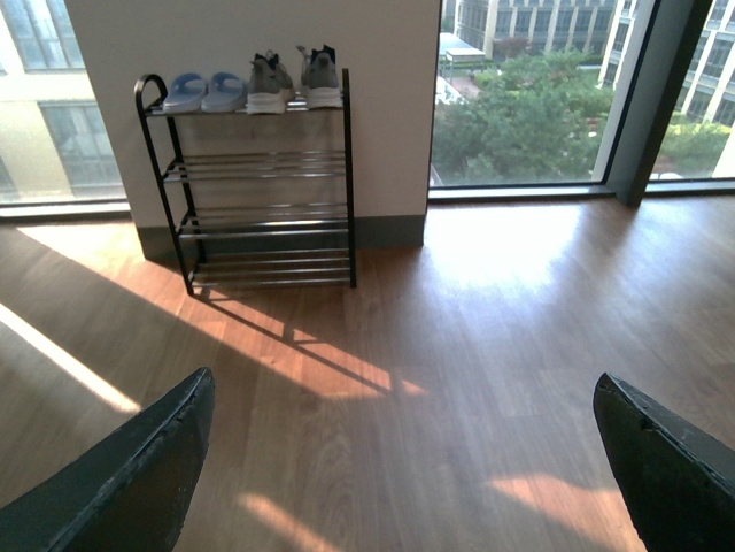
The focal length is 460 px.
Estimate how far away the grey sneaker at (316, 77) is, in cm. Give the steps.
True size ≈ 8.7 cm
Opposite edges: (301, 80), (336, 75)
Apparent size = sqrt((336 - 301)^2 + (80 - 75)^2) = 35 px
Distance from the camera = focal length * true size / apparent size = 460 * 8.7 / 35 = 114.3 cm
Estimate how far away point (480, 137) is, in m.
1.697
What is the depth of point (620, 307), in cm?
126.4
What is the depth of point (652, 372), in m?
1.058
